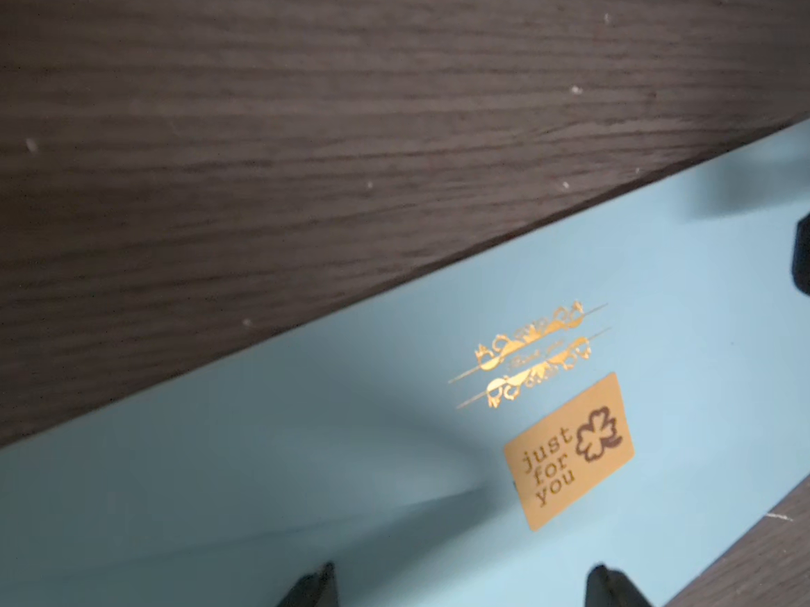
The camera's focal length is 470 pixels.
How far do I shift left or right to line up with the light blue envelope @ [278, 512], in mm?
Left: 33 mm.
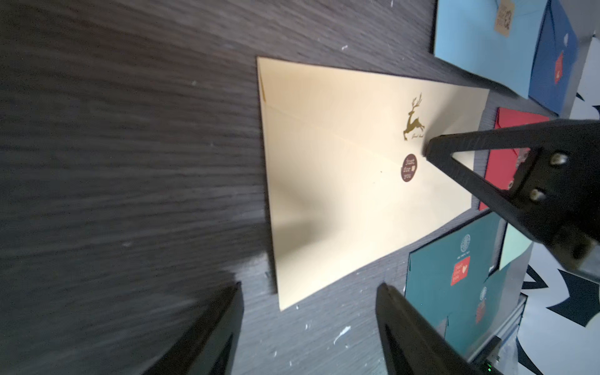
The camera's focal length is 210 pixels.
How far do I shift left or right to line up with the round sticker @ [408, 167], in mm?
Right: 73 mm.
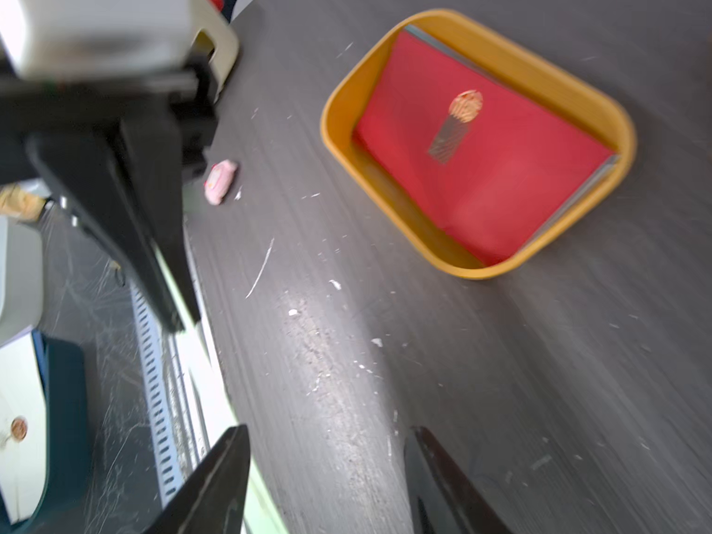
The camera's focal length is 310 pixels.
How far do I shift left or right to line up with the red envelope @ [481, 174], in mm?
Right: 118 mm.
